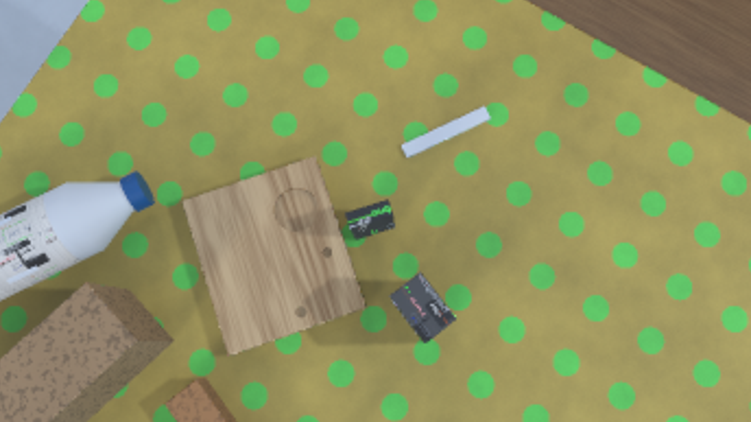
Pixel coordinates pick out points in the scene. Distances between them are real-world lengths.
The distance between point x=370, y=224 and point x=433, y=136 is 11.2 centimetres.
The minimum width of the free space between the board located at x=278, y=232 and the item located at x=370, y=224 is 0.9 centimetres.
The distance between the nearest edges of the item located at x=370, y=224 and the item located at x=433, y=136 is 4.9 centimetres.
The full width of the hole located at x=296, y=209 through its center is 3.6 centimetres.
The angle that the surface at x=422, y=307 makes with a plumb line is 90 deg.
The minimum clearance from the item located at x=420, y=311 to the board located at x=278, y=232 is 2.1 centimetres.
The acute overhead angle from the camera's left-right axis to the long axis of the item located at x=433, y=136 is 25 deg.
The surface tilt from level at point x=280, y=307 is 0 deg.
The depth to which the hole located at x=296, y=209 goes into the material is 0.5 centimetres.
